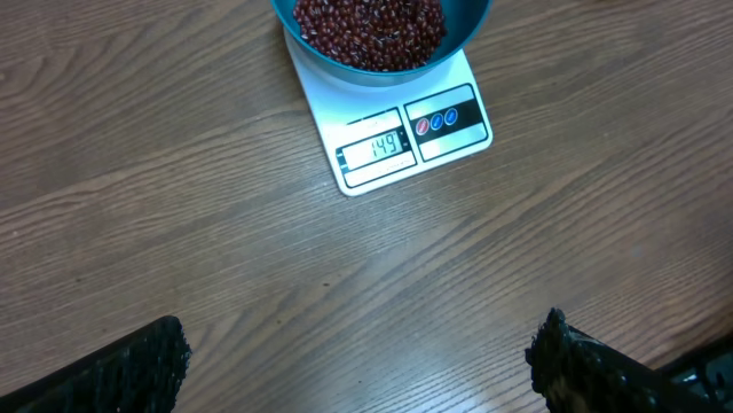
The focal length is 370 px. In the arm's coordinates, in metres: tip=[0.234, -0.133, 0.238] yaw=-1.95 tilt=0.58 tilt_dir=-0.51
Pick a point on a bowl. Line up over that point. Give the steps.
Bowl: pixel (470, 29)
Where the gripper would land: (342, 276)
Gap right in the image ≈ 0.088 m
Gap up in the image ≈ 0.186 m
Image right, in the arm's axes = (cos(yaw), sin(yaw)) = (cos(-1.95), sin(-1.95)) = (-0.370, -0.929)
Image up, in the arm's axes = (-sin(yaw), cos(yaw)) = (0.929, -0.370)
Move = gap right × image right + gap up × image up = 0.088 × (-0.370, -0.929) + 0.186 × (0.929, -0.370) = (0.140, -0.151) m
Target = tip + move = (0.234, -0.133) + (0.140, -0.151) = (0.374, -0.284) m
Length of the move = √(0.140² + (-0.151)²) = 0.206 m
Lined up before the move (within 0.02 m)? 0.206 ≥ 0.02, so no
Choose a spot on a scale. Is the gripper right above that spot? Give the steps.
Scale: pixel (412, 132)
Where the gripper would land: (342, 276)
Gap right in the image ≈ 0.061 m
Gap up in the image ≈ 0.131 m
Image right, in the arm's axes = (cos(yaw), sin(yaw)) = (cos(-1.95), sin(-1.95)) = (-0.370, -0.929)
Image up, in the arm's axes = (-sin(yaw), cos(yaw)) = (0.929, -0.370)
Move = gap right × image right + gap up × image up = 0.061 × (-0.370, -0.929) + 0.131 × (0.929, -0.370) = (0.099, -0.105) m
Target = tip + move = (0.234, -0.133) + (0.099, -0.105) = (0.333, -0.238) m
Length of the move = √(0.099² + (-0.105)²) = 0.144 m
Lined up (within 0.02 m)? 0.144 ≥ 0.02, so no
